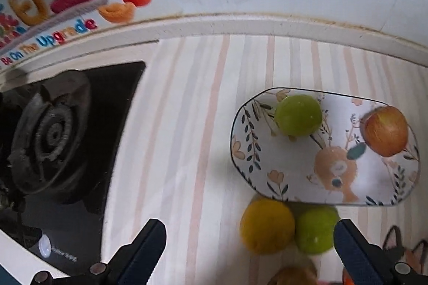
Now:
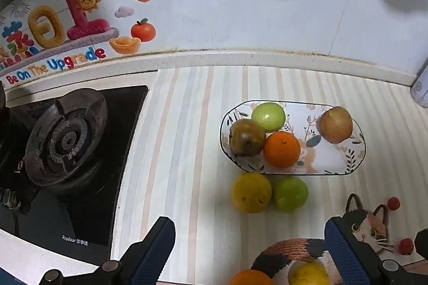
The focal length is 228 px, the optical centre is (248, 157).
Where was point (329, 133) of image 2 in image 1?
[376, 143]
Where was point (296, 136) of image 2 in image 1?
[335, 142]
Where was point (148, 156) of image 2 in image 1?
[139, 159]
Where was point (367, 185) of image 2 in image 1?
[412, 218]
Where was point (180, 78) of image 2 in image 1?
[185, 51]
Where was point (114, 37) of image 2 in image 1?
[102, 5]
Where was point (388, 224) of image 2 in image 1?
[425, 263]
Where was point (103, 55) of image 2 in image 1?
[94, 26]
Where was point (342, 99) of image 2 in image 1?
[394, 92]
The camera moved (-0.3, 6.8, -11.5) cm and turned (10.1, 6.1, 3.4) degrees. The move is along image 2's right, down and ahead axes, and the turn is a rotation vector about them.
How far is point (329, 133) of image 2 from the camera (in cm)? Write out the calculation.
In image 1: (376, 143)
Lens distortion: too large to triangulate
Depth ≈ 39.5 cm
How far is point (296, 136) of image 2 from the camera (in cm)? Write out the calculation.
In image 1: (335, 142)
Lens distortion: small
Corrected for the turn = (335, 142) rotated by (-10.1, -6.1, -3.4) degrees = (308, 178)
Shift in y = 178 - 136 = 42 px
Pixels from centre = 178 - 157 = 21 px
Depth = (focal length * move down - pixels from centre * move ahead) / shift = (228 * 6.8 - 21 * (-11.5)) / 42 = (1550.4 - (-241.5)) / 42 = 1791.9 / 42 = 42.7 cm
